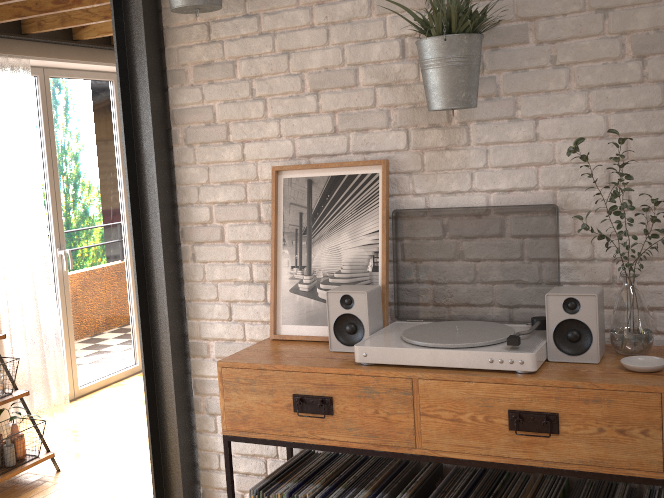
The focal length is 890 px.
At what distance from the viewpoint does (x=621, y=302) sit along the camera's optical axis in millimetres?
2474

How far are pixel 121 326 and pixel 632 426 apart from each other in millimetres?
4825

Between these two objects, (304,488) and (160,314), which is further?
(160,314)

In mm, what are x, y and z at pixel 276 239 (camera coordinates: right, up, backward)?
(-187, 32, -2974)

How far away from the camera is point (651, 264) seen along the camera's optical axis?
2592mm

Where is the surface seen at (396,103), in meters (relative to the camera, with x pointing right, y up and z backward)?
(0.20, 0.46, -2.83)

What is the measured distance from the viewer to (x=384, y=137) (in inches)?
113

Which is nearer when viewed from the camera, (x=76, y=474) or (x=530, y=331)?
(x=530, y=331)

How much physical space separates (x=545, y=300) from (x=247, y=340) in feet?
3.79

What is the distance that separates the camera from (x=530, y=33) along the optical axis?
2643mm

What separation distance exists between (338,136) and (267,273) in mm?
548

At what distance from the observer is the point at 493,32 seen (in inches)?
106

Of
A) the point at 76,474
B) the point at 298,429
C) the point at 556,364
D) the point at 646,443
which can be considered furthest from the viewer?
the point at 76,474

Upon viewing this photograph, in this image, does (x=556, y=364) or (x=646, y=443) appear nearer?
(x=646, y=443)

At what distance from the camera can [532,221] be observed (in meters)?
2.70

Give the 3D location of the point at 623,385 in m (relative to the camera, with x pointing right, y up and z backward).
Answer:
(0.71, -0.33, -2.22)

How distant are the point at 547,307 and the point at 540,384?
246mm

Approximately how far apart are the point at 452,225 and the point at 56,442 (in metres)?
3.24

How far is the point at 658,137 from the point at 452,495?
117 centimetres

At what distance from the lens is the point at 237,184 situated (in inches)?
122

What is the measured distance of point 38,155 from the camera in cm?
568

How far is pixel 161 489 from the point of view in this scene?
335 centimetres

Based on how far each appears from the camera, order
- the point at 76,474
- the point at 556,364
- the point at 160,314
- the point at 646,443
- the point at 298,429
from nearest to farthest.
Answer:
the point at 646,443, the point at 556,364, the point at 298,429, the point at 160,314, the point at 76,474
